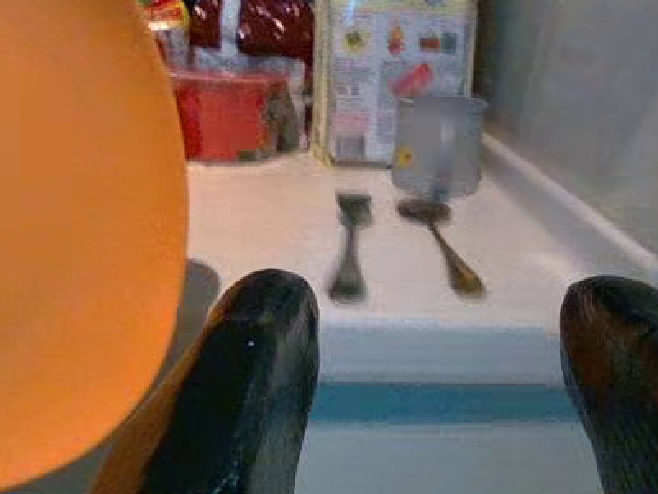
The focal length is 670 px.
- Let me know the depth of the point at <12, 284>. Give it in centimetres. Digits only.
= 25.8
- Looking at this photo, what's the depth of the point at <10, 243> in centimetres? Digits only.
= 25.9
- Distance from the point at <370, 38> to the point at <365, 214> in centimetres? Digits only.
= 19.9
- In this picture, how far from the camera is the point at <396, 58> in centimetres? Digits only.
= 58.2
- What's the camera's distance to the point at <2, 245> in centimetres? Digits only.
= 25.7
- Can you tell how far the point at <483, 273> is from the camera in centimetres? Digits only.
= 37.6
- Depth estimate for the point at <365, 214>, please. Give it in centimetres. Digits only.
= 45.7
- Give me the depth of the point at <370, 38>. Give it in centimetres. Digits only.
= 57.6
